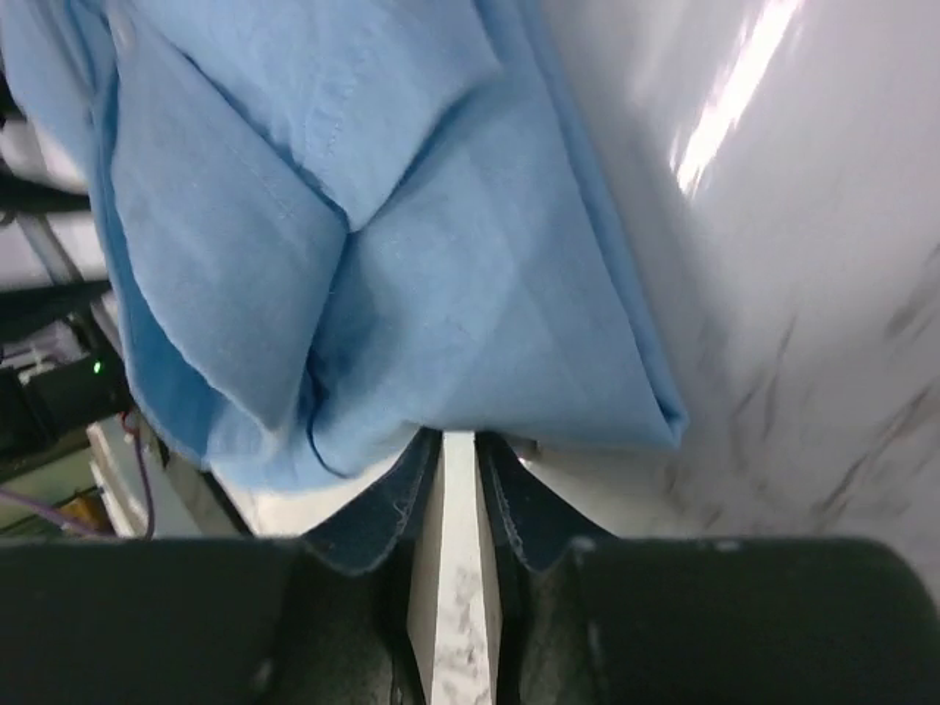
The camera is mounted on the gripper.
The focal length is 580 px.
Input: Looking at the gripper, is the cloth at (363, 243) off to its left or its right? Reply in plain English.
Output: Relative to the gripper, the cloth at (363, 243) is on the left.
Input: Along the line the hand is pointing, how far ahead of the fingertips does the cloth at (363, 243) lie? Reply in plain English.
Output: Only counting the approach direction, the cloth at (363, 243) is forward of the fingertip plane by 2.4 centimetres.
